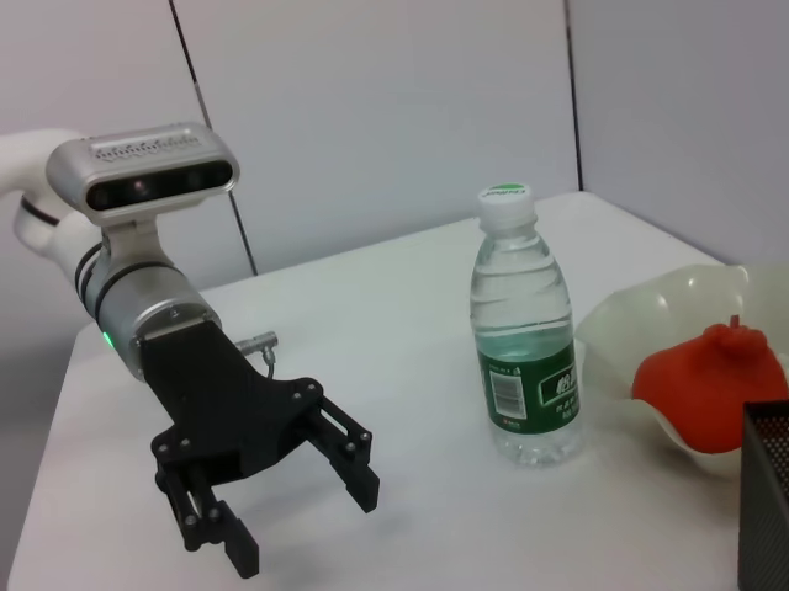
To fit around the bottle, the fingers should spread 5.9 centimeters.
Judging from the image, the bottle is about 18.0 centimeters long.
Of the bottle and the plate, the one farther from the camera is the plate.
